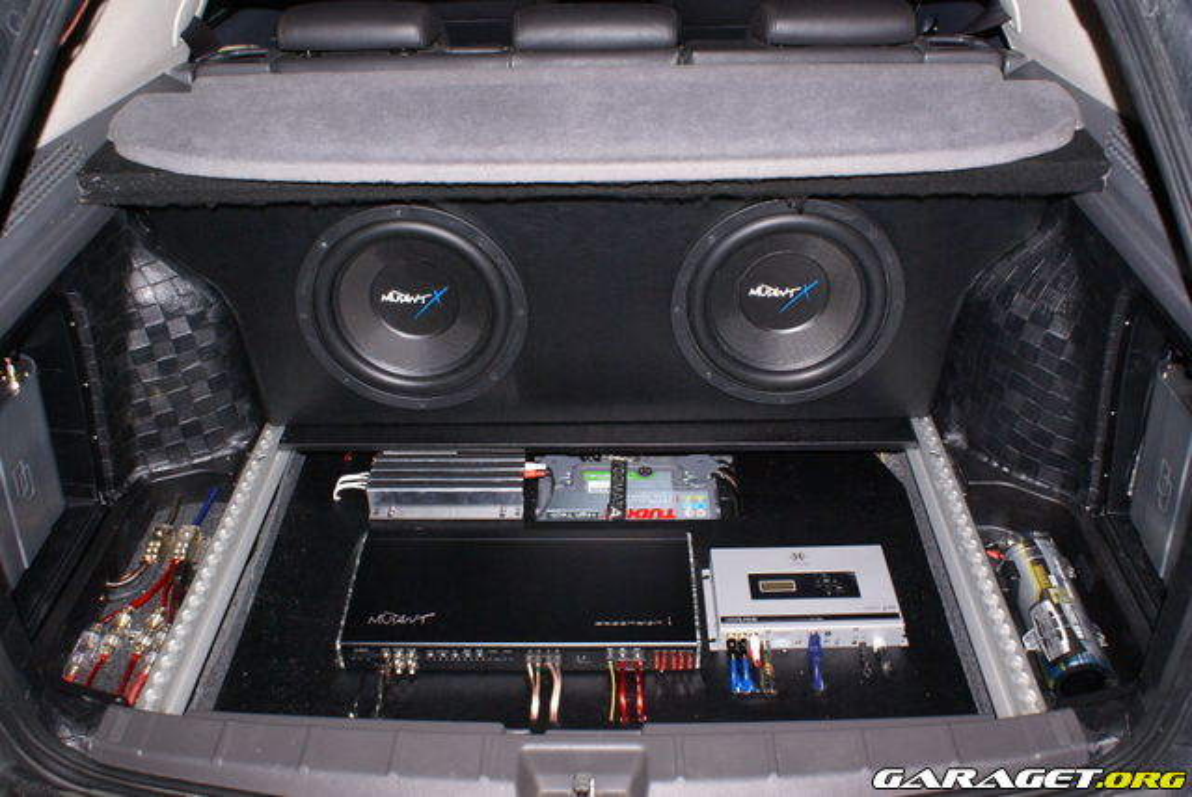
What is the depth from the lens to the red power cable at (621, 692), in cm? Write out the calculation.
Edges: (621, 667), (623, 723)
Actual size across the view ≈ 6.3 cm
Size in pixels = sqrt((623 - 621)^2 + (723 - 667)^2) = 56 px
Focal length ≈ 990 px
Distance from the camera = focal length * actual size / size in pixels = 990 * 6.3 / 56 = 111.4 cm
